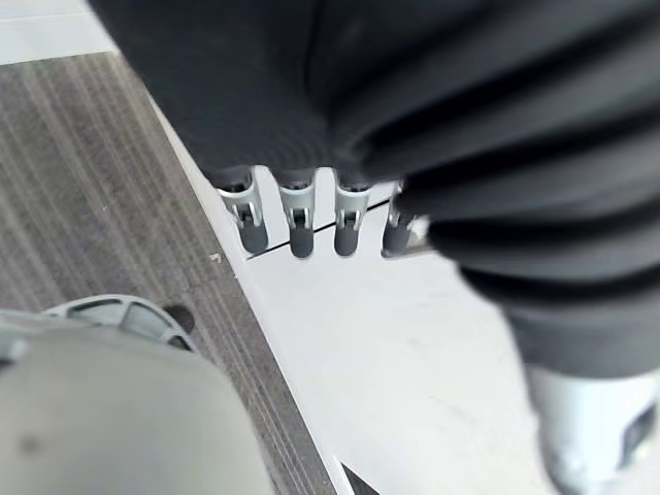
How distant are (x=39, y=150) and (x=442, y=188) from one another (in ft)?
2.153

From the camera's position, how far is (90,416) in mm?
123

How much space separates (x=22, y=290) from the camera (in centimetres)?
48.1

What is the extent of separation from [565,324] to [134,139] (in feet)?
2.196

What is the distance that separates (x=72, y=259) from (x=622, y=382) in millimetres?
669

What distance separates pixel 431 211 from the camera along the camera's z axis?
0.222 feet

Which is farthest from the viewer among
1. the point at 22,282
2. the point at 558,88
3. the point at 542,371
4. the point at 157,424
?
the point at 22,282

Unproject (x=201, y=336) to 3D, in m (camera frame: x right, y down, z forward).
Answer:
(-0.271, 0.158, 0.619)

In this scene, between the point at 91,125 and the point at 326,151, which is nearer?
the point at 326,151

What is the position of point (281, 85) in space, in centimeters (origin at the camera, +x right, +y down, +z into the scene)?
(-1.1, -3.3, 6.1)

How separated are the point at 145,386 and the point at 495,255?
158 millimetres

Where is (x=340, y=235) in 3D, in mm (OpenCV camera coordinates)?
(1, -11, 158)

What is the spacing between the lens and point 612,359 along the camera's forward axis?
2.57 inches

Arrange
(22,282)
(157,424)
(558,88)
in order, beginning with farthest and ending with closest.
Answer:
(22,282)
(157,424)
(558,88)

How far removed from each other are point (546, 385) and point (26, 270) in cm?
67.5

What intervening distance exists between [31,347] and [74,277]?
1.584 ft

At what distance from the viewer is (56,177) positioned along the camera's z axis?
0.494 metres

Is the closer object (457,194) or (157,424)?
(457,194)

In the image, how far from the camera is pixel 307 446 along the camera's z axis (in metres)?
0.759

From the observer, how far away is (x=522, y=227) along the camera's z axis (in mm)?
61

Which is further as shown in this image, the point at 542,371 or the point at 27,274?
the point at 27,274

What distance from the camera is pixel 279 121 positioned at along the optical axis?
7.1cm

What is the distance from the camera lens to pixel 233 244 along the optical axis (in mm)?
608
